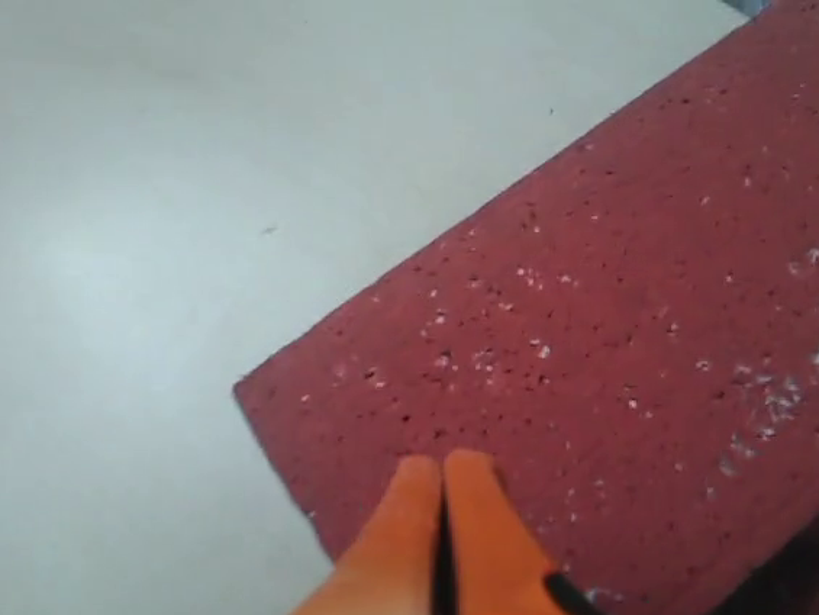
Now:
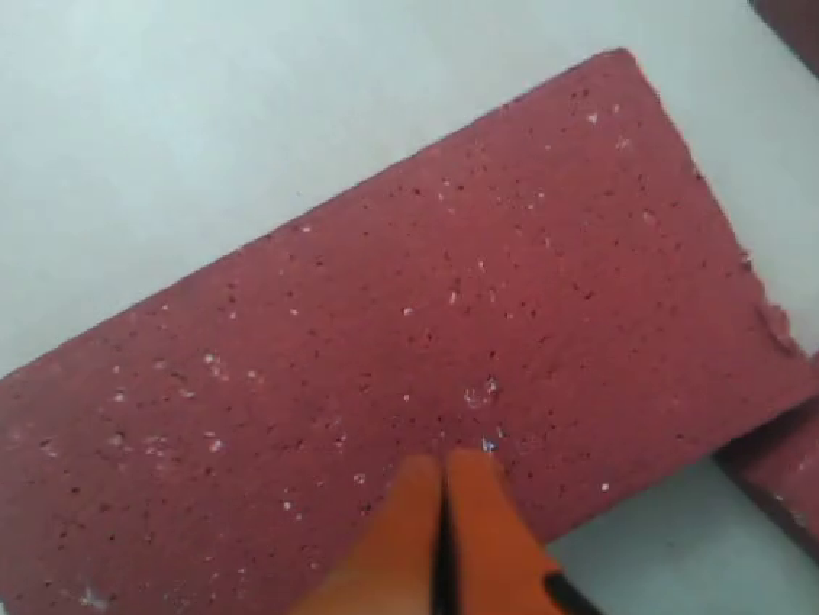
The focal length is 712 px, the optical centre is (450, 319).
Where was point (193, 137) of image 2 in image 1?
[62, 545]
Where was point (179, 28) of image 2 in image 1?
[59, 449]
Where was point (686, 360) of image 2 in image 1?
out of view
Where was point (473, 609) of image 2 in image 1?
on the gripper
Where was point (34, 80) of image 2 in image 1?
out of view
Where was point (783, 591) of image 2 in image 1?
out of view
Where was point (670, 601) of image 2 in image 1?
out of view
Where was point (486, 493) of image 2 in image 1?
on the gripper
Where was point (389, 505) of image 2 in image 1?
on the gripper
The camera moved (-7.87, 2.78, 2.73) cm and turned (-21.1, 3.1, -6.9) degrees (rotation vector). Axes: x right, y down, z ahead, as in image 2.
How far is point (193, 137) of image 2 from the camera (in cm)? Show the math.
Match in image 1: (62, 545)
Lens distortion: small
Corrected for the turn = (62, 545) rotated by (21.1, -3.1, 6.9) degrees = (16, 229)
Parallax in x = 16 - 193 = -177 px
Pixels from centre = 16 - 450 = -434 px
Depth = (focal length * move right - pixels from centre * move ahead) / parallax = (712 * (-7.87) - (-434) * 2.73) / (-177) = (-5603.44 - (-1184.82)) / (-177) = -4418.62 / (-177) = 25.0 cm
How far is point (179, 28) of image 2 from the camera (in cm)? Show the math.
Match in image 1: (59, 449)
Lens distortion: small
Corrected for the turn = (59, 449) rotated by (21.1, -3.1, 6.9) degrees = (4, 131)
Parallax in x = 4 - 179 = -175 px
Pixels from centre = 4 - 450 = -446 px
Depth = (focal length * move right - pixels from centre * move ahead) / parallax = (712 * (-7.87) - (-446) * 2.73) / (-175) = (-5603.44 - (-1217.58)) / (-175) = -4385.86 / (-175) = 25.1 cm
